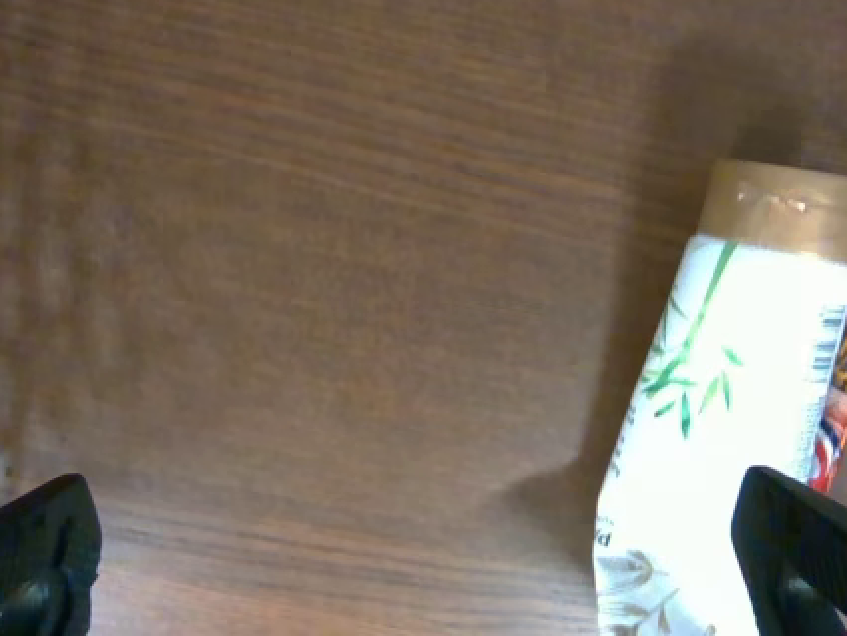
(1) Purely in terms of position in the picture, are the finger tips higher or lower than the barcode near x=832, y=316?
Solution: lower
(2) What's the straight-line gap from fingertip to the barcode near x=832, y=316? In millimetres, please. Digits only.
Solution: 164
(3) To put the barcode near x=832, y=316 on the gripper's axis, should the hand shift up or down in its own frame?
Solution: down
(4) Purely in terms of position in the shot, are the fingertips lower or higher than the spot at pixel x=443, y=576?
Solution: higher
